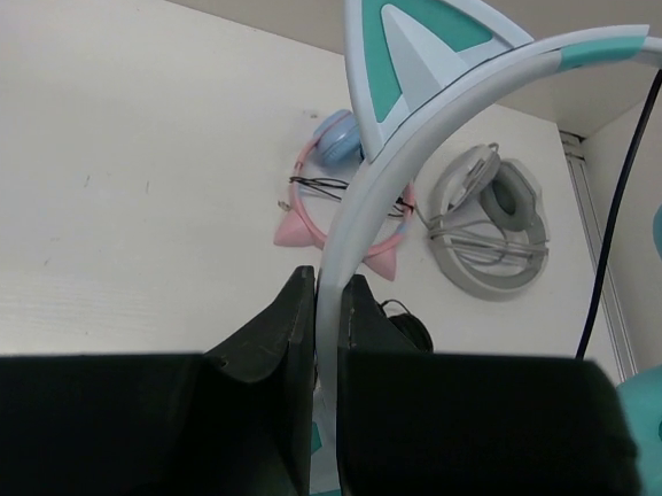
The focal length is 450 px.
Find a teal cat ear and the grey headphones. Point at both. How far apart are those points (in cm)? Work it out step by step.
Teal cat ear: pixel (417, 31), depth ≈ 11.2 cm
Grey headphones: pixel (504, 186), depth ≈ 67.8 cm
Difference in the image plane ≈ 21.6 cm
Depth difference = 67.8 - 11.2 = 56.6 cm
Straight-line distance = sqrt(difference in the image plane^2 + depth difference^2) = sqrt(21.6^2 + 56.6^2) = 60.6 cm
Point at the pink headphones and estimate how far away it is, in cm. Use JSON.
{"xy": [335, 139], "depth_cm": 59.2}
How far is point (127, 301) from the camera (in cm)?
47.9
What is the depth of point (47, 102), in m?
0.531
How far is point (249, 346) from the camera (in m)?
0.085
